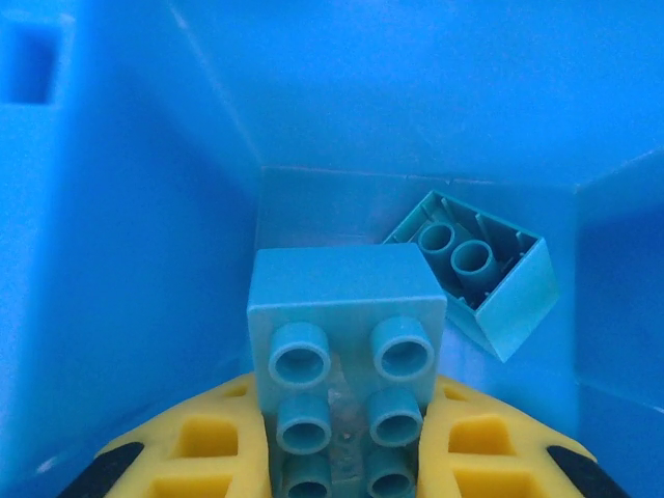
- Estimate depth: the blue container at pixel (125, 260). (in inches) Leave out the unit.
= 2.8
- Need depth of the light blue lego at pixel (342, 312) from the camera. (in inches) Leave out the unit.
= 2.6
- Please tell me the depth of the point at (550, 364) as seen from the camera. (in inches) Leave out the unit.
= 5.9
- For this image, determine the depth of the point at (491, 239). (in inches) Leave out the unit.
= 5.3
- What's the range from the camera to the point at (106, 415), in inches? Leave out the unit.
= 2.7
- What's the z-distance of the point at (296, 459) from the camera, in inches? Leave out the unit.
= 2.5
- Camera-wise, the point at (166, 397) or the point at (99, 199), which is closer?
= point at (99, 199)
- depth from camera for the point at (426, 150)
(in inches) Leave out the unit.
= 5.2
